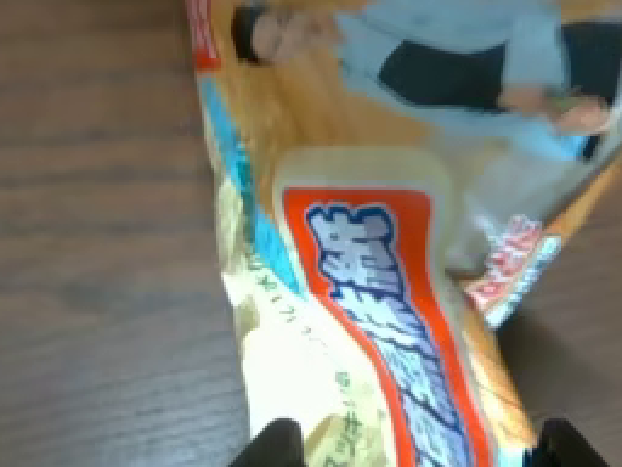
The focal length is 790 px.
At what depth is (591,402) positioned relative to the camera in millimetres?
239

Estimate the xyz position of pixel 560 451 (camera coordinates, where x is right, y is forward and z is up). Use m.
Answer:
(0.026, 0.082, -0.023)

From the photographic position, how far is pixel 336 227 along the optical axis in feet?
0.488

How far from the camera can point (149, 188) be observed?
212 mm

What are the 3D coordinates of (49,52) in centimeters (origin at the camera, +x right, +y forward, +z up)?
(-6.4, 20.4, 4.6)

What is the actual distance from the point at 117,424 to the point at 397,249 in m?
0.115

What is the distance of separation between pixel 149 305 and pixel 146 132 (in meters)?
0.046

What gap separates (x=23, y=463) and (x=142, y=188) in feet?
0.256

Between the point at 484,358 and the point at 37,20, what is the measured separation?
14.0 centimetres

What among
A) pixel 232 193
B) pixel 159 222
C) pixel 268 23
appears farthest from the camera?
pixel 159 222

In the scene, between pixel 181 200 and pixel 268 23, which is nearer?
pixel 268 23

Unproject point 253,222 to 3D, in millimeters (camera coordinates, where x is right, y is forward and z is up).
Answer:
(-12, 175, 3)

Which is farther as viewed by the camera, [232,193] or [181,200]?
[181,200]

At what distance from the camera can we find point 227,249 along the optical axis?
191mm

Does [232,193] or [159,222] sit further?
[159,222]

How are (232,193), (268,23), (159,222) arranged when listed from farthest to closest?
(159,222), (232,193), (268,23)

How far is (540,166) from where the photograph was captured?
132 mm

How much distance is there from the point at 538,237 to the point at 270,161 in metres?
0.057

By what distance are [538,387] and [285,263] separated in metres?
0.107

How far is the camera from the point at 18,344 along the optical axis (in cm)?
21.5

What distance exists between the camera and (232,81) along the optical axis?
173 mm

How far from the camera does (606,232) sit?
23.1 cm

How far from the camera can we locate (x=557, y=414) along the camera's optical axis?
0.238m
